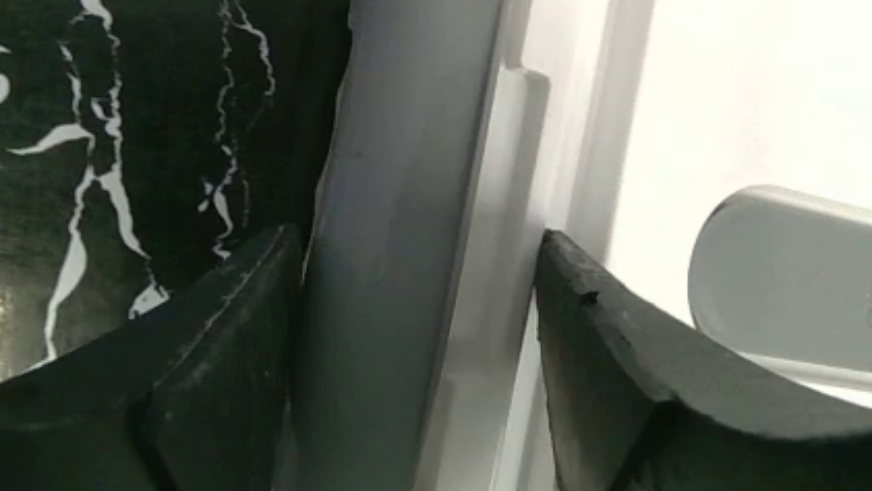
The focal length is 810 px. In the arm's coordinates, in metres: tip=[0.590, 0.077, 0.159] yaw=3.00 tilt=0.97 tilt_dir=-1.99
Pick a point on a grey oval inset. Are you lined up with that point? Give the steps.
Grey oval inset: pixel (810, 280)
Going straight down, the gripper lands at: (415, 249)
Gap right in the picture ≈ 0.084 m
Gap up in the picture ≈ -0.007 m
Picture right, in the arm's axes = (cos(yaw), sin(yaw)) = (cos(3.00), sin(3.00)) = (-0.990, 0.141)
Picture up, in the arm's axes = (-sin(yaw), cos(yaw)) = (-0.141, -0.990)
Move = gap right × picture right + gap up × picture up = 0.084 × (-0.990, 0.141) + (-0.007) × (-0.141, -0.990) = (-0.082, 0.019) m
Target = tip + move = (0.590, 0.077) + (-0.082, 0.019) = (0.508, 0.096) m
Length of the move = √((-0.082)² + 0.019²) = 0.084 m
Lined up (within 0.02 m)? 0.084 ≥ 0.02, so no
